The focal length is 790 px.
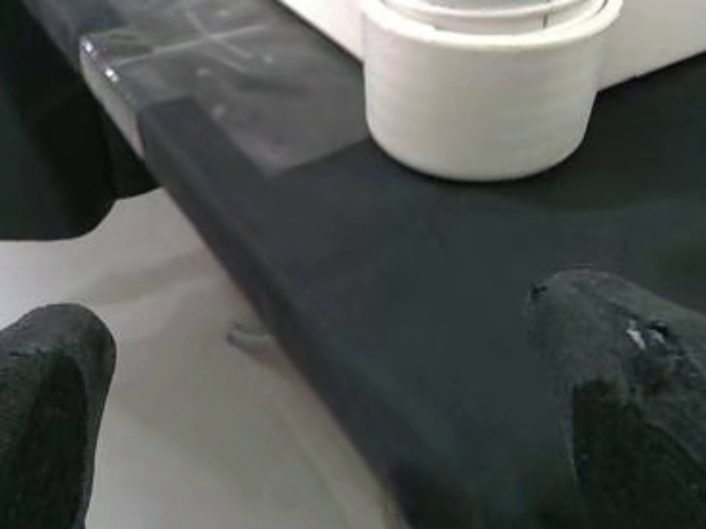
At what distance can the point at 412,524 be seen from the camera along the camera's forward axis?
157mm

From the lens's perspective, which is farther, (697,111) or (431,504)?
(697,111)

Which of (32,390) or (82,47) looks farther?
(82,47)

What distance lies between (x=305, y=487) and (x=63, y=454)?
79.6 cm

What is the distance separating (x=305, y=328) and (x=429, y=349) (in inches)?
1.06

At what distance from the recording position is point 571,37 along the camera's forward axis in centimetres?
17.7

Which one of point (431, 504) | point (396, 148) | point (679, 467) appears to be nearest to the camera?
point (679, 467)

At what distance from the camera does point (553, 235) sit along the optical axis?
0.620 feet

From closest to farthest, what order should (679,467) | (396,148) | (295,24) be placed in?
(679,467), (396,148), (295,24)

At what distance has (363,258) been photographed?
18.2cm

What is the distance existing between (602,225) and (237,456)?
2.392 ft

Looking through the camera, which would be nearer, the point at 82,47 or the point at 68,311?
the point at 68,311

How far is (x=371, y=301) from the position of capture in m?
0.173

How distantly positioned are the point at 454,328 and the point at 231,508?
720 mm

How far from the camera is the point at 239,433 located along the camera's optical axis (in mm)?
879

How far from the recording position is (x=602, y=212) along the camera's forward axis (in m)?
0.195

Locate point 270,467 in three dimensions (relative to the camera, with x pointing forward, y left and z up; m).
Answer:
(0.857, 0.090, -0.221)

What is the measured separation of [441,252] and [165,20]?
0.509 ft

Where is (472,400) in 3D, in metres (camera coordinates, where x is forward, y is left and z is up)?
(0.154, -0.022, -0.026)

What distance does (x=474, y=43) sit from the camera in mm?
177

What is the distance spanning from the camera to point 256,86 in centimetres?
24.2

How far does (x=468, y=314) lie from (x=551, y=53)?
61 millimetres

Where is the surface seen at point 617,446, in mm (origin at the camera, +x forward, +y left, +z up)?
(81, -26, -18)
